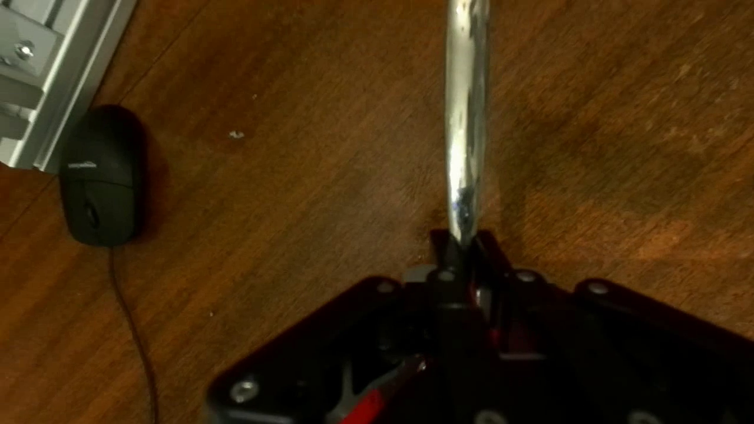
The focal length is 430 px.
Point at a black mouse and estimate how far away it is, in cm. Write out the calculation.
Pixel: (102, 176)
Opposite edges: (96, 246), (107, 105)
Size in pixels = √((107 − 96)² + (246 − 105)²) = 141 px
Real size ≈ 10.4 cm
Distance = focal length × real size ÷ size in pixels = 430 × 10.4 ÷ 141 = 31.7 cm
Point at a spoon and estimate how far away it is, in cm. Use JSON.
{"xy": [466, 106], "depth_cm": 13.8}
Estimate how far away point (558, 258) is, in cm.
28.8
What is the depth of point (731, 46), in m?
0.278
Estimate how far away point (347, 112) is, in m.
0.310
